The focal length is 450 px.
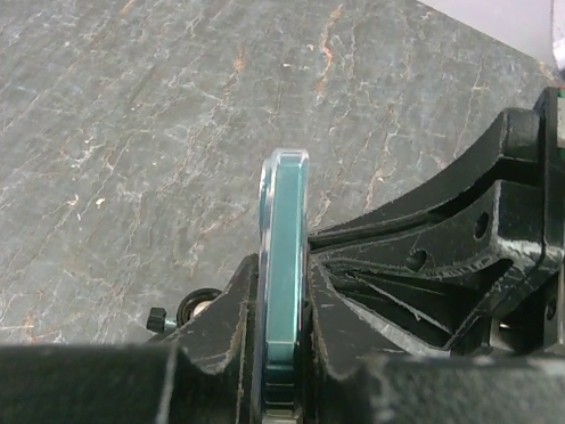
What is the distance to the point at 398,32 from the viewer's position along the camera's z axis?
0.583 metres

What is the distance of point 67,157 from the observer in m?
0.440

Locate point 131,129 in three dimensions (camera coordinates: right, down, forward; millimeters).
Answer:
(-157, -86, 465)

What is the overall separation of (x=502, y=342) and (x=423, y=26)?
1.798ft

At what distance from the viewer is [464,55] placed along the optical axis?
0.572 metres

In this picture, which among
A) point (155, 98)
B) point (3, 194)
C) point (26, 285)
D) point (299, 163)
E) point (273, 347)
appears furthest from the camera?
point (155, 98)

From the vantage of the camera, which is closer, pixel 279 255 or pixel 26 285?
pixel 279 255

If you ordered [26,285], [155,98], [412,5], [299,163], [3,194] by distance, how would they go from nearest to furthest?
1. [299,163]
2. [26,285]
3. [3,194]
4. [155,98]
5. [412,5]

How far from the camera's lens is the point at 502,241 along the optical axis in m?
0.112

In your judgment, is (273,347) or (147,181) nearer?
(273,347)

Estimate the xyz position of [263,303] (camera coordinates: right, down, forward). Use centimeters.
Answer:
(-0.4, 2.1, 10.1)

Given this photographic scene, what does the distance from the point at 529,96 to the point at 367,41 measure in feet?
0.694

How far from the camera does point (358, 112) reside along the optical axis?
50.6 cm

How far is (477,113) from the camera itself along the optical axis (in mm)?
522

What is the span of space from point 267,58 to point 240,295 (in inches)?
18.67

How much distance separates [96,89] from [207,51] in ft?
0.445

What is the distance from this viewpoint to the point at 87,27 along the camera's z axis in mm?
535

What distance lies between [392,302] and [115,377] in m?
0.176

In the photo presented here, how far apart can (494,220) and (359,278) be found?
81 millimetres

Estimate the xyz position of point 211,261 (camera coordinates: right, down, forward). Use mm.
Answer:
(-63, 44, 399)

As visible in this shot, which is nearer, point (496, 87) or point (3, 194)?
point (3, 194)

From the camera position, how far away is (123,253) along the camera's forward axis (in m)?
0.395

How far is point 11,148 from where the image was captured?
1.443ft
